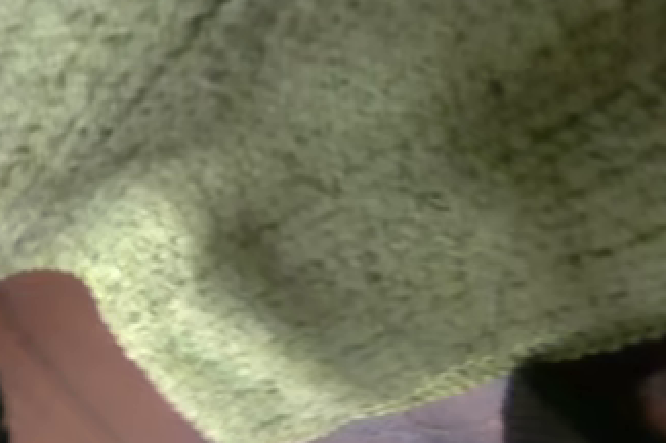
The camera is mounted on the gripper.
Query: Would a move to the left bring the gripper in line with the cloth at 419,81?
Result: no
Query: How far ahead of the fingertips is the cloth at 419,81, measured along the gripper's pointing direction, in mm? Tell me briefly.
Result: Roughly 9mm.
